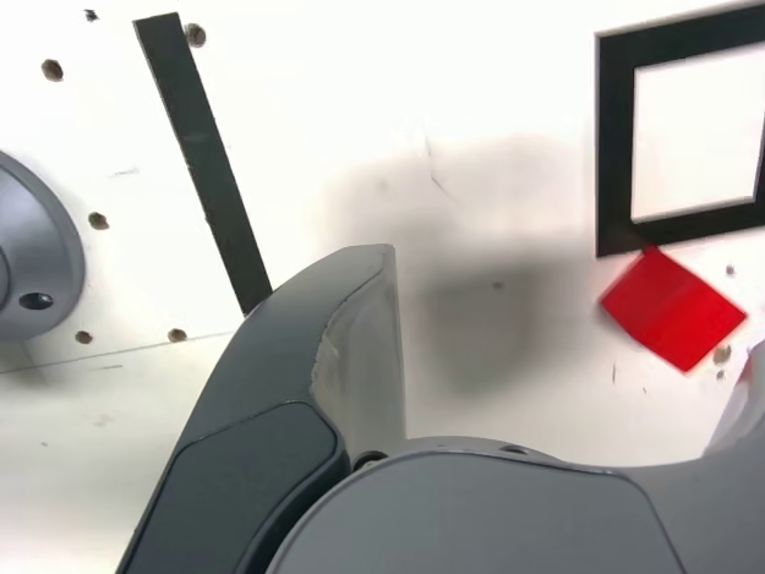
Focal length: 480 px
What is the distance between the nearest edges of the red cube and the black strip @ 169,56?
about 17.6 cm
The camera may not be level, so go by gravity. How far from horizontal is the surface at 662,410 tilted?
about 0 degrees
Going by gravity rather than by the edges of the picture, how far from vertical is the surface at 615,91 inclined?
about 89 degrees
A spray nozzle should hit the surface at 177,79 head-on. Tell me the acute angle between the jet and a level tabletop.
about 90 degrees
